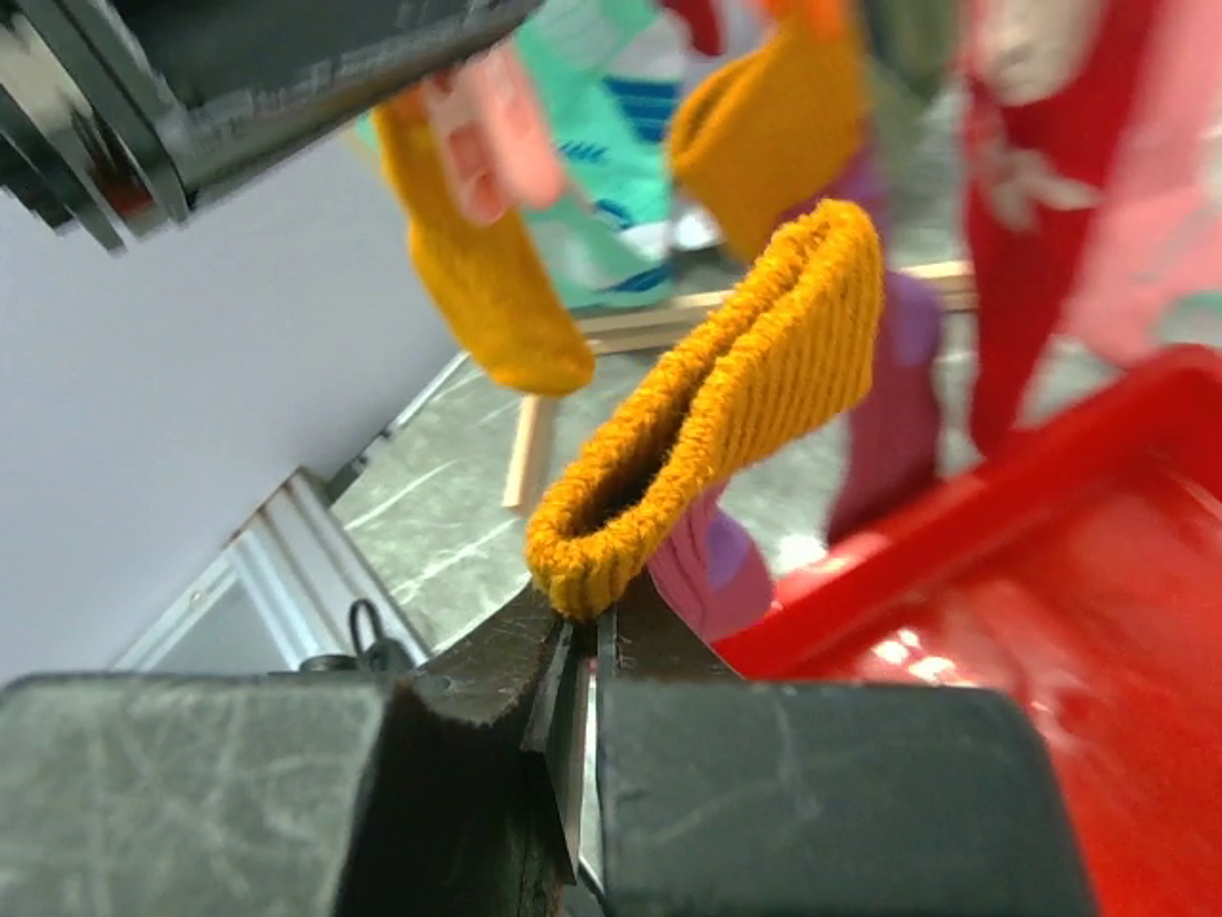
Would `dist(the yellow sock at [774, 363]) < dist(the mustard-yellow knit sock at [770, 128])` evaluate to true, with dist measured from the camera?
Yes.
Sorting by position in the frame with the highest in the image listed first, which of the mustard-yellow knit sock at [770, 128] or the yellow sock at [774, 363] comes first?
The mustard-yellow knit sock.
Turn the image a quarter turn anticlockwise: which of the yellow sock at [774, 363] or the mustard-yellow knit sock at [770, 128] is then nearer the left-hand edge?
The mustard-yellow knit sock.
